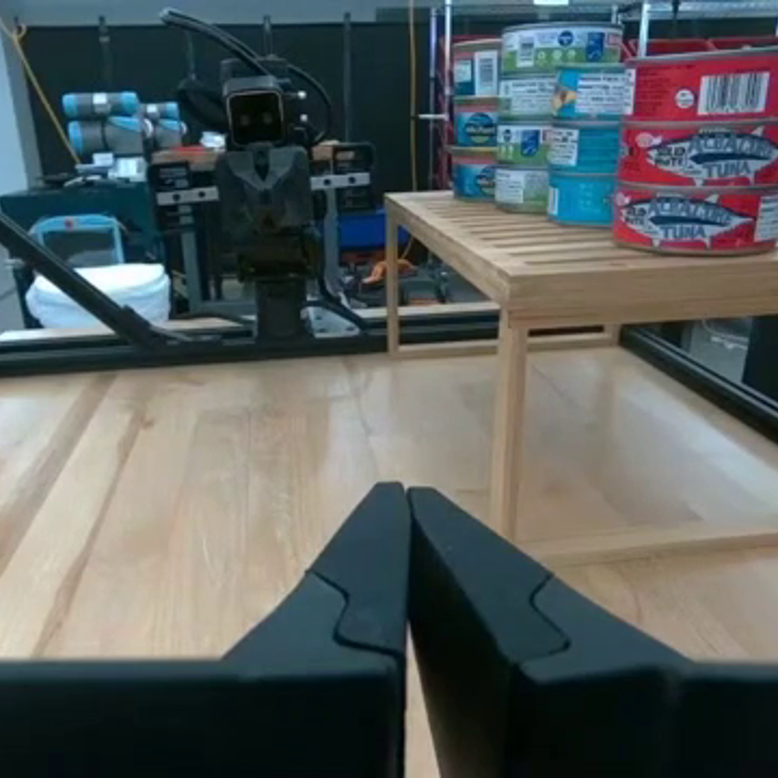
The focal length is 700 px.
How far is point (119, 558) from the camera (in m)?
0.415
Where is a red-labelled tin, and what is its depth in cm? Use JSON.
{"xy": [675, 152], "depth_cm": 34.1}
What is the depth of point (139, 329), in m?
0.754
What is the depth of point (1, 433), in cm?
59.3
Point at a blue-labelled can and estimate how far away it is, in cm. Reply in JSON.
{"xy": [580, 193], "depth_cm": 44.2}
